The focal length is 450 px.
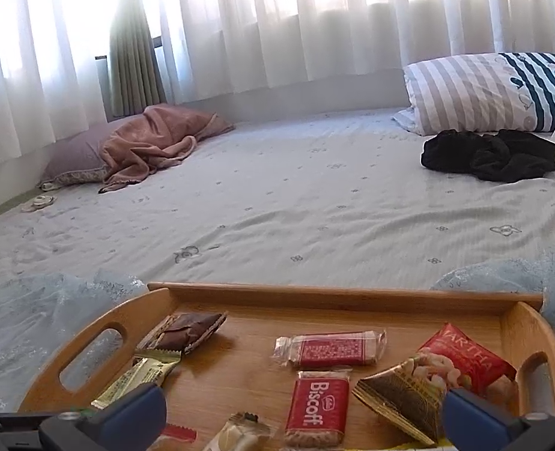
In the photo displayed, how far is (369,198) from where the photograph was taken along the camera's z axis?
66.4 cm

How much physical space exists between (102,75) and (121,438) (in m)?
1.756

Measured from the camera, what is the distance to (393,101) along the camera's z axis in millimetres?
1575

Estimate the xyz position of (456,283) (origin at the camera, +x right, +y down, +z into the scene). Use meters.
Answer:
(0.141, 0.044, 0.333)

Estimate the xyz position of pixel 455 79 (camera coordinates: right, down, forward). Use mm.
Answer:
(464, -402, 1089)

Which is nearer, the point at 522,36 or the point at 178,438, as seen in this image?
the point at 178,438

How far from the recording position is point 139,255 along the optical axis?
597 mm

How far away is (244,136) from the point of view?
146.8cm

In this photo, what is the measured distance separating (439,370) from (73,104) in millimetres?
1527

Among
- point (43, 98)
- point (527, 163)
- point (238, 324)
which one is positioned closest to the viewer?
point (238, 324)

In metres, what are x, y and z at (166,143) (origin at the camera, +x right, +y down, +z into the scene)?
(-0.350, -0.263, 1.369)

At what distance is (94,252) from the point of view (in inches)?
25.60

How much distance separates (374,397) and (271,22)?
5.286 ft

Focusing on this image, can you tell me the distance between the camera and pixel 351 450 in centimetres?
22.7

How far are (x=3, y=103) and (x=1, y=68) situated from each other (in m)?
0.114

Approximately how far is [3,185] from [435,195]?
4.044ft

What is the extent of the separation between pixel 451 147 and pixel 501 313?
0.500 meters

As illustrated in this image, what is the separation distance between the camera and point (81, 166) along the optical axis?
1.258 metres

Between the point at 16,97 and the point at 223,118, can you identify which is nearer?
the point at 16,97

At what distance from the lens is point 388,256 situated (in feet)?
1.540

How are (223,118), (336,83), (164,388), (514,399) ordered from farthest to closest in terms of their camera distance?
(223,118)
(336,83)
(164,388)
(514,399)

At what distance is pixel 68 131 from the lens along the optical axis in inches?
55.51

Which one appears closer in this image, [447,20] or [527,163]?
[527,163]
